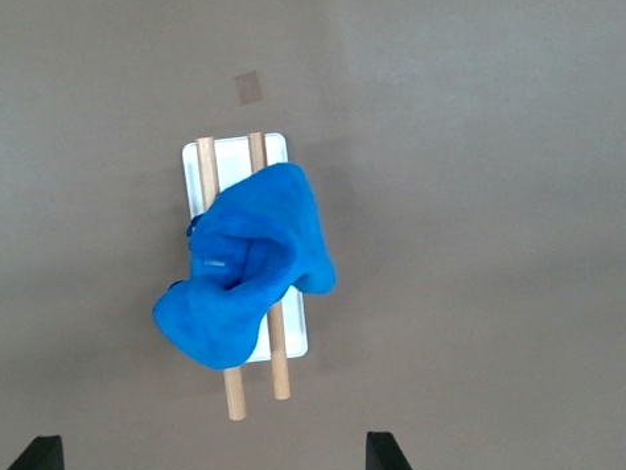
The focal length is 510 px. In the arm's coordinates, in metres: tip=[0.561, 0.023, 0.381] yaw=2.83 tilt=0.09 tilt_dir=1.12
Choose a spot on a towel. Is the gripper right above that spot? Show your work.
Towel: pixel (246, 266)
Spot straight below the gripper: (238, 288)
Error right in the image ~ 0.005 m
Error up in the image ~ 0.011 m
Image right, in the arm's axes = (cos(yaw), sin(yaw)) = (cos(2.83), sin(2.83)) = (-0.952, 0.307)
Image up, in the arm's axes = (-sin(yaw), cos(yaw)) = (-0.307, -0.952)
Move = error right * image right + error up * image up = 0.005 * (-0.952, 0.307) + 0.011 * (-0.307, -0.952) = (-0.008, -0.009) m
Goal = tip + move = (0.561, 0.023) + (-0.008, -0.009) = (0.553, 0.014) m
Length of the move = sqrt((-0.008)**2 + (-0.009)**2) = 0.012 m
Lined up (within 0.02 m)? 0.012 < 0.02, so yes
